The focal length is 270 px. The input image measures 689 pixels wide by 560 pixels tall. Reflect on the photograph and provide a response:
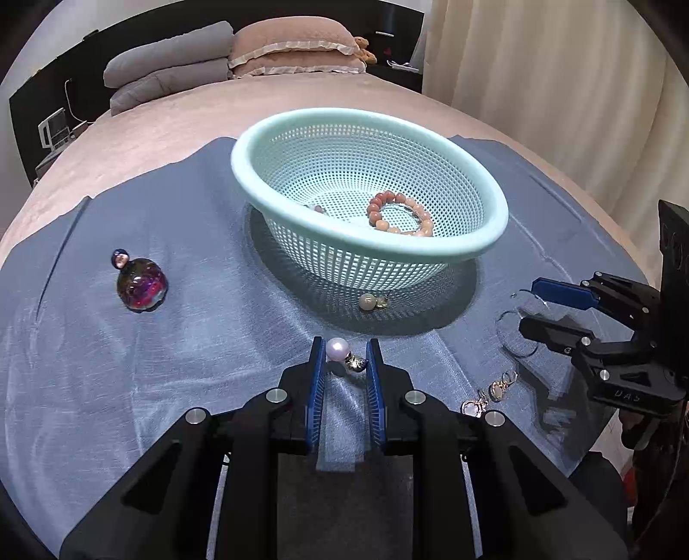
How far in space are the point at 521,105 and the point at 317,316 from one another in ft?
4.67

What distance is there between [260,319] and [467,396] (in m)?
0.14

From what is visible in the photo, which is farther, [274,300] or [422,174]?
[422,174]

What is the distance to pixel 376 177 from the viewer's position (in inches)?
10.78

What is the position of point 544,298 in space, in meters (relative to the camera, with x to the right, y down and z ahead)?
(0.160, 0.014, 0.166)

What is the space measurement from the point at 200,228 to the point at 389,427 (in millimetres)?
220

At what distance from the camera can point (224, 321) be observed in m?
0.16

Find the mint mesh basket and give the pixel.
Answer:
(370, 116)

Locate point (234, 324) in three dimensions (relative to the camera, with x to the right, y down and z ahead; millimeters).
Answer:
(-71, 29, 162)

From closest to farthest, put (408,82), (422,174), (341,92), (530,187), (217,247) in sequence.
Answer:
(217,247) → (422,174) → (530,187) → (341,92) → (408,82)

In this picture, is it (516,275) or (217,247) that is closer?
(217,247)

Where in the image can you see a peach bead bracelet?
[378, 215]

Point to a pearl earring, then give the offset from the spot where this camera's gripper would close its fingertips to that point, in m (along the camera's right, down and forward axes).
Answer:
(337,348), offset (-0.002, -0.004, -0.013)

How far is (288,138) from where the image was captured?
0.21 metres

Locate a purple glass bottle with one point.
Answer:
[141, 283]

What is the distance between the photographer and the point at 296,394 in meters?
0.08

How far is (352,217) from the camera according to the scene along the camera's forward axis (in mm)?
236

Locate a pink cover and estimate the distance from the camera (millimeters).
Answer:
[172, 129], 397 millimeters

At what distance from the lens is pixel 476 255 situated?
0.13 metres

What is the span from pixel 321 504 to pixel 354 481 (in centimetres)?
2.2

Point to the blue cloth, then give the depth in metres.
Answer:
(194, 344), 0.149 metres

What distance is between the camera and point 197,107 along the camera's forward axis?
20.32 inches

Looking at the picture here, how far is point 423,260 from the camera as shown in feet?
0.39
